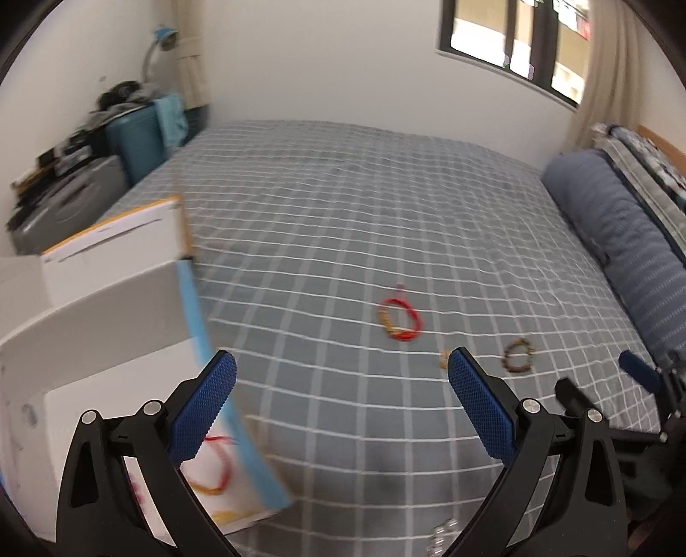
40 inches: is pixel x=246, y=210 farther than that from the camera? No.
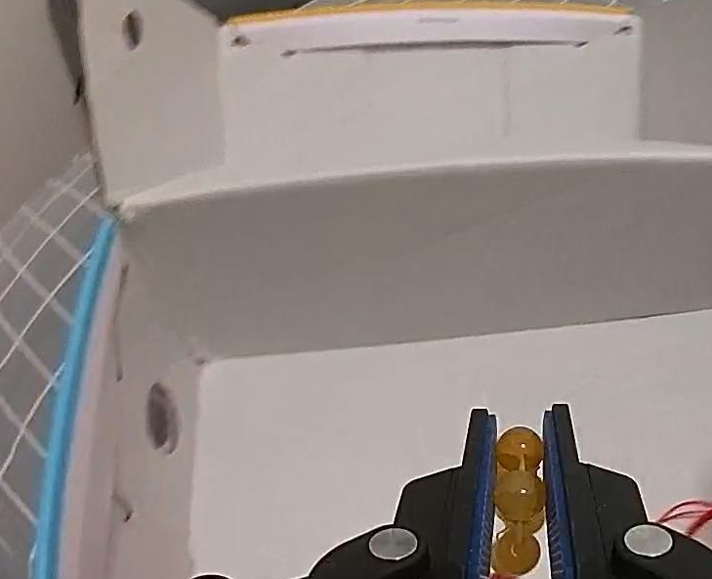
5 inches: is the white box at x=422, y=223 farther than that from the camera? Yes.
